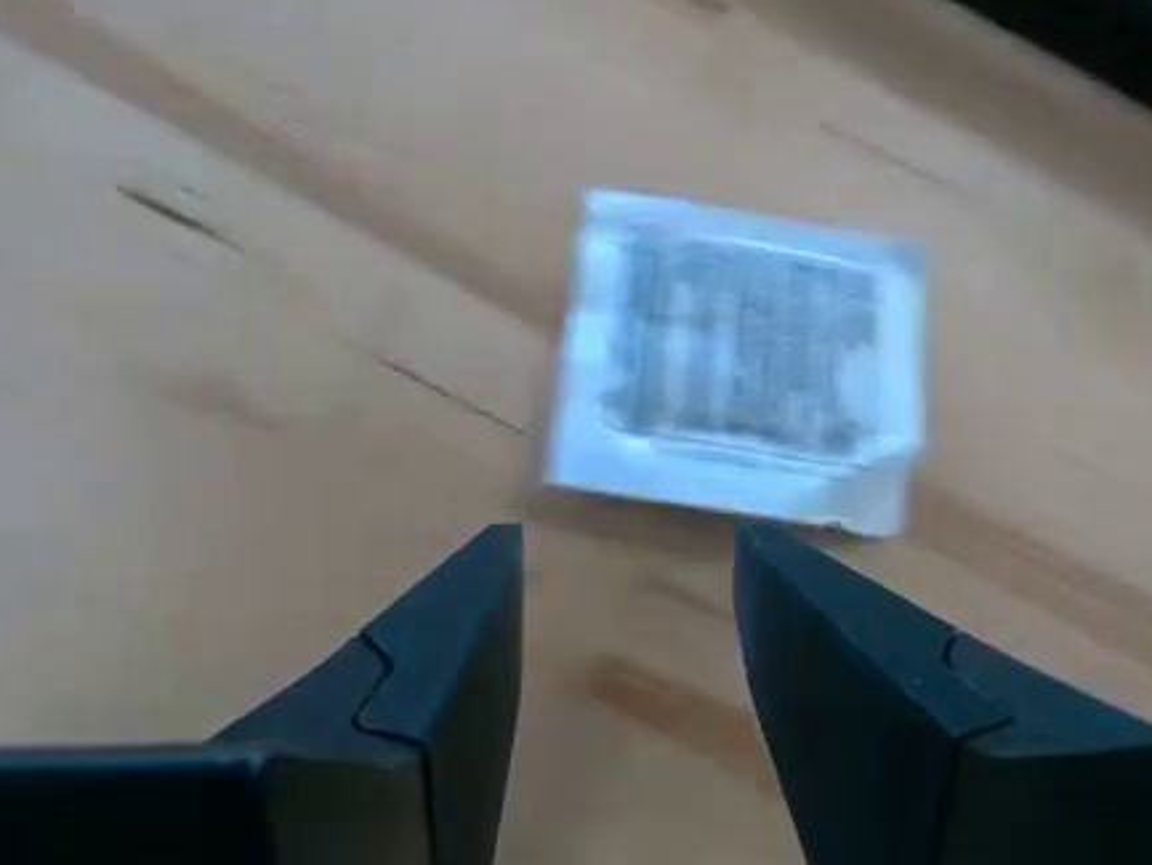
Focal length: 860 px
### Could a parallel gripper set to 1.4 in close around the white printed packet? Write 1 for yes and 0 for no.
0

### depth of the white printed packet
5.0 in

